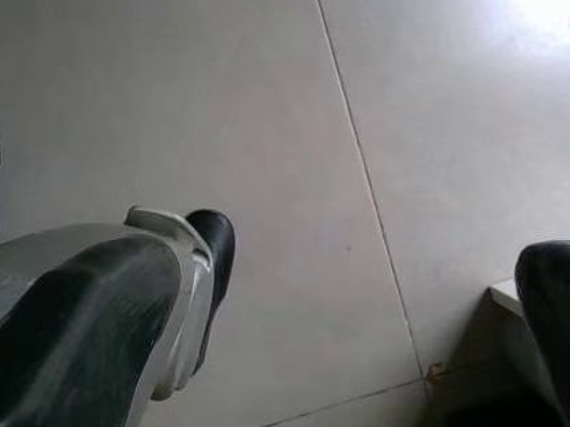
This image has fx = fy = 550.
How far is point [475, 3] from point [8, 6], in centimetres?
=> 53.0 centimetres
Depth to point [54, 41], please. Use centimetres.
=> 61.3 centimetres
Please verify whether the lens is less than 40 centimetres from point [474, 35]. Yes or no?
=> No
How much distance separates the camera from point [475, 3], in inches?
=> 24.6 inches
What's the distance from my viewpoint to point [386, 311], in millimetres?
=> 660 millimetres
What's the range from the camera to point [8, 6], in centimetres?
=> 60.7 centimetres
